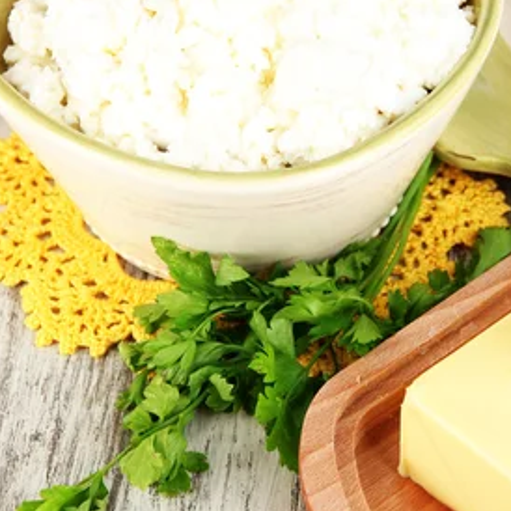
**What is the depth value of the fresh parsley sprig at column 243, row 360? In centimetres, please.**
The depth of the fresh parsley sprig at column 243, row 360 is 59.3 centimetres.

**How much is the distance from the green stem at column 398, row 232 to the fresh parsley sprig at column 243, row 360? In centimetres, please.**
Taking depth into account, the green stem at column 398, row 232 and the fresh parsley sprig at column 243, row 360 are 6.4 centimetres apart.

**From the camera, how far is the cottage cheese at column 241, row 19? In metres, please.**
Along the camera's viewing axis, the cottage cheese at column 241, row 19 is 0.581 metres out.

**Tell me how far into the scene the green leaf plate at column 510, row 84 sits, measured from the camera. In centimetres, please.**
The range from the camera to the green leaf plate at column 510, row 84 is 68.4 centimetres.

